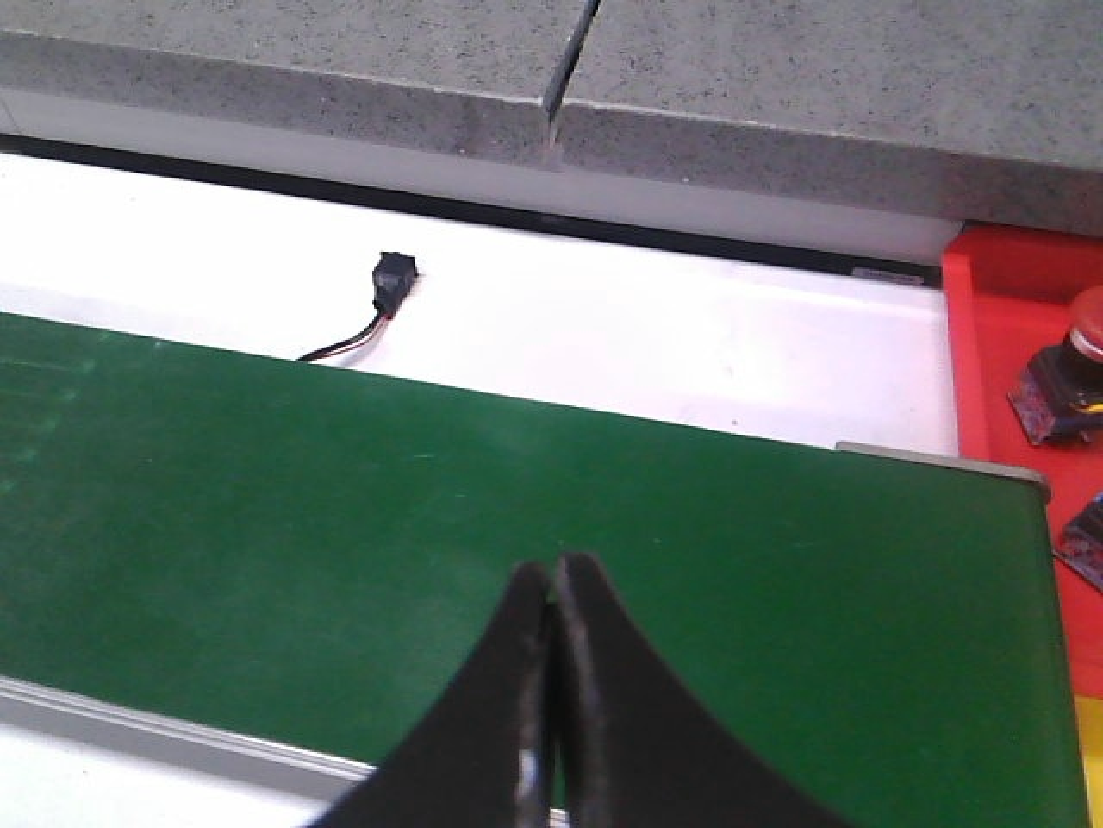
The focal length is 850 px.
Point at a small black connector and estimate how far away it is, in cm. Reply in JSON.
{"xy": [397, 271], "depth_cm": 47.3}
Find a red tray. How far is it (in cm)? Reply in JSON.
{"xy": [1012, 280], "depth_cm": 45.4}
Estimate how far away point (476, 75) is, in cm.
44.5
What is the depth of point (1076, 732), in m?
0.267
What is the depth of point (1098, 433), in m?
0.406
